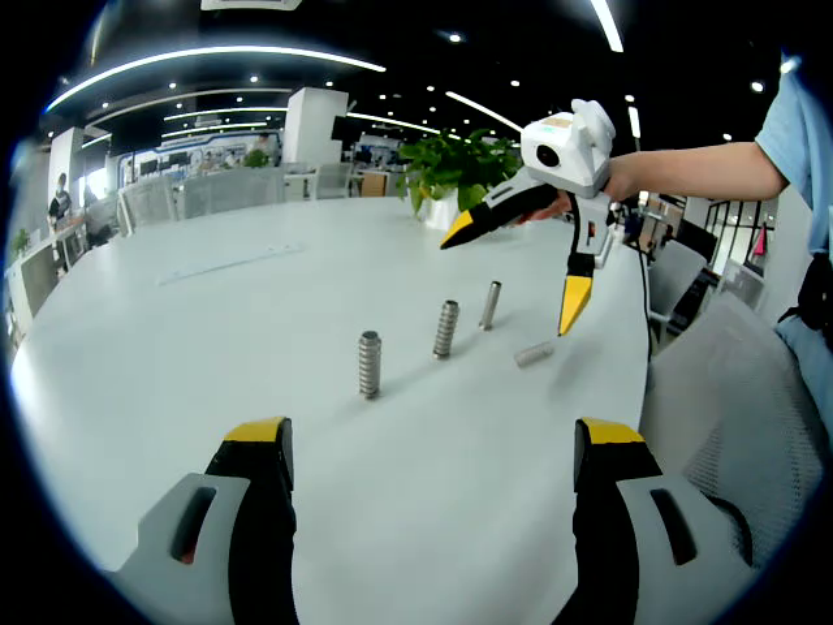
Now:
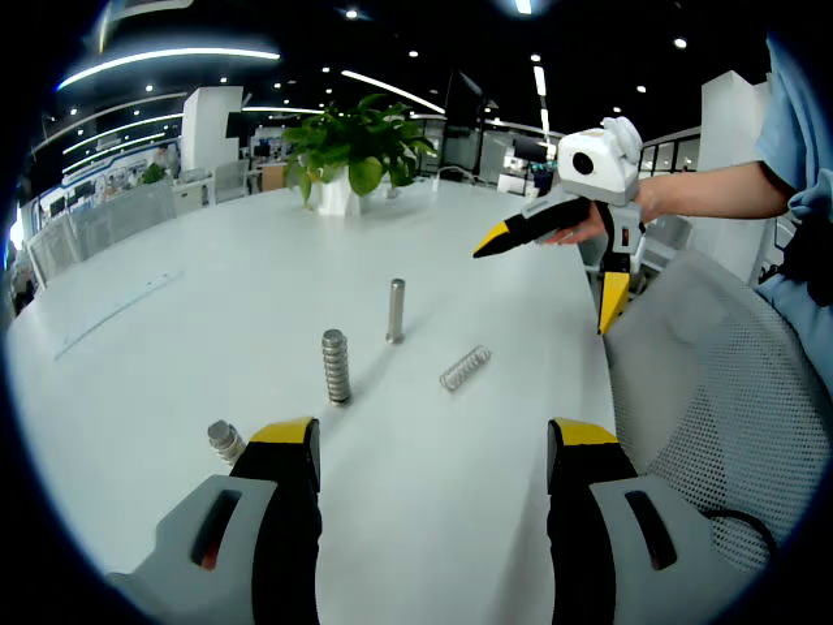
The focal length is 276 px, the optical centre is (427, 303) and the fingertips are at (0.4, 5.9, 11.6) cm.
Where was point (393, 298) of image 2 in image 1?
[490, 295]
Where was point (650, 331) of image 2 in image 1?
[684, 363]
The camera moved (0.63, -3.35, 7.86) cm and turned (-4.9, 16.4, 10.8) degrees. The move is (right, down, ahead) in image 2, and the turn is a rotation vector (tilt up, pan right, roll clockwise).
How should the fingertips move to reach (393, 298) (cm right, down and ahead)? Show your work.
In image 1: (490, 295)
Lens distortion: small
With the camera's turn undone = (490, 295) rotated by (4.9, -16.4, -10.8) degrees = (406, 268)
Shift in y = 268 - 298 = -30 px
Pixels from centre = 268 - 303 = -35 px
Depth = (focal length × move down - pixels from centre × move ahead) / shift = (276 × (-3.35) - (-35) × 7.86) / (-30) = (-924.6 - (-275.1)) / (-30) = -649.5 / (-30) = 21.6 cm
Right of the camera = (x - centre x) × depth / focal length = (393 - 427) × 21.6 / 276 = -2.7 cm
Down from the camera = (y - centre y) × depth / focal length = (298 - 303) × 21.6 / 276 = -0.4 cm
From the fingertips = (right, down, depth) - fingertips = (-2.7, -0.4, 21.6) - (0.4, 5.9, 11.6) = (-3.1, -6.3, 10.0) cm
Would closing now pinch that exact spot? no
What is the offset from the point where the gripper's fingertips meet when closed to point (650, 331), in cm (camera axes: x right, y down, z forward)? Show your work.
In image 1: (684, 363)
Lens distortion: too large to triangulate
Depth ≈ 22.0 cm
Right of the camera ≈ 23.5 cm
Down from the camera ≈ 2.9 cm
From the fingertips = (right, down, depth) - fingertips = (23.5, 2.9, 22.0) - (0.4, 5.9, 11.6) = (23.1, -3.0, 10.4) cm
Would closing now pinch that exact spot? no
